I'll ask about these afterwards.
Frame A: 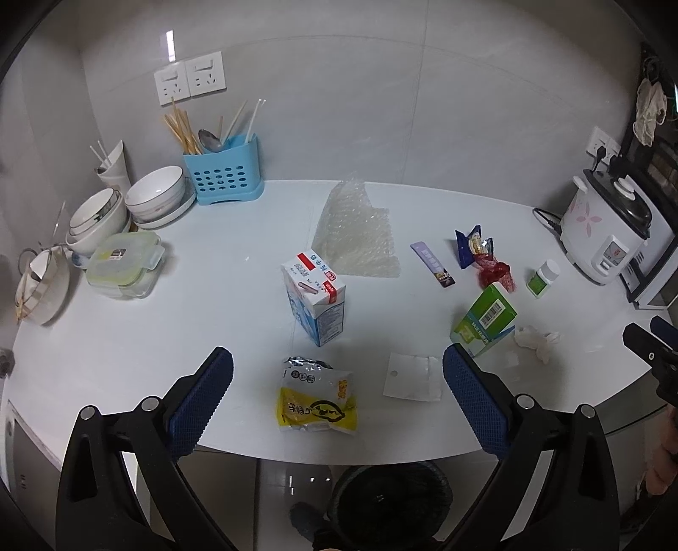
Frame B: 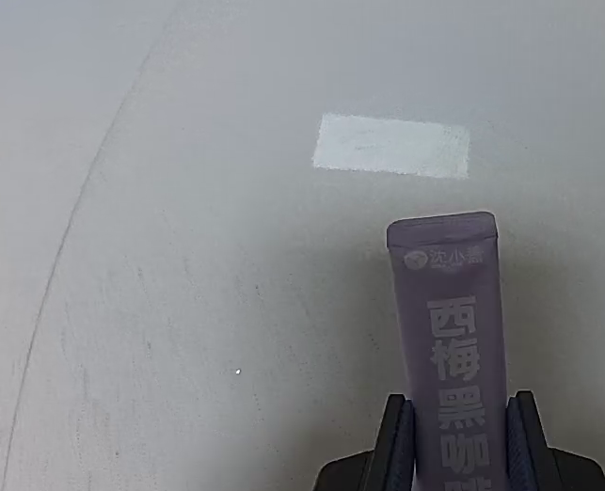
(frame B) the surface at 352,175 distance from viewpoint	23.7 centimeters.
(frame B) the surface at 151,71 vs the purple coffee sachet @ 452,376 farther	The surface at 151,71.
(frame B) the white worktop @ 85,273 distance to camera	22.6 centimeters.
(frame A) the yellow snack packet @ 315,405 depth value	27.7 centimeters.
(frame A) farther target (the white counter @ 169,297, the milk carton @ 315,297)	The white counter.
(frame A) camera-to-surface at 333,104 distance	43.4 centimeters.
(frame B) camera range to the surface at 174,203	23.8 centimeters.
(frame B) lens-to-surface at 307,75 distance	27.0 centimeters.
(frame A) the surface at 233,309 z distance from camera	36.5 centimeters.
